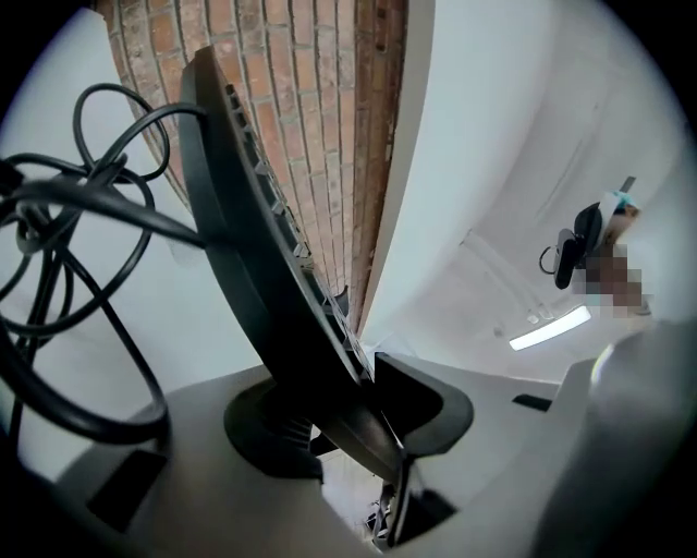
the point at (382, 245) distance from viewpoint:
87 centimetres.
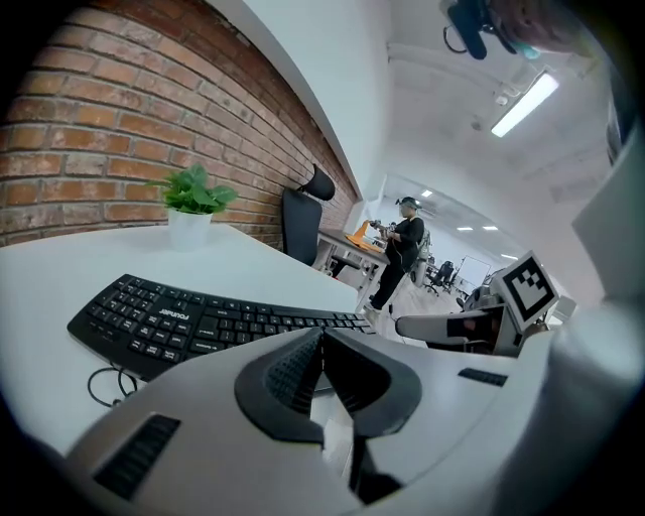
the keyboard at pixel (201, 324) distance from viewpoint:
15 centimetres.
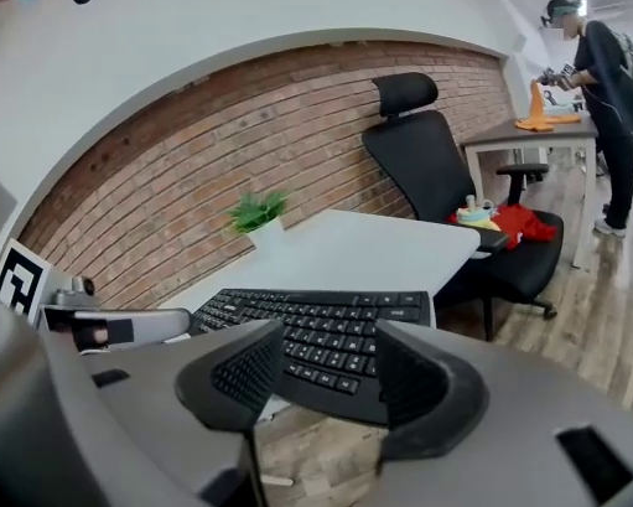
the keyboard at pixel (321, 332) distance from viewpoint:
20 centimetres.
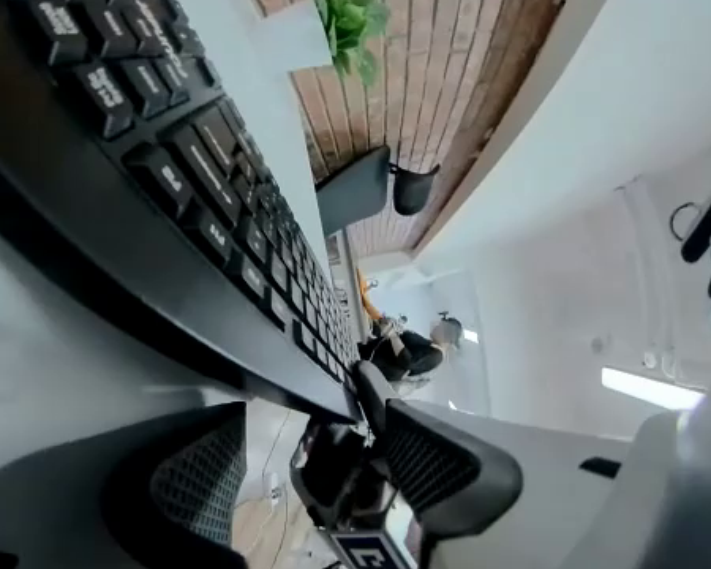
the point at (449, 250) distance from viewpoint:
264 centimetres.
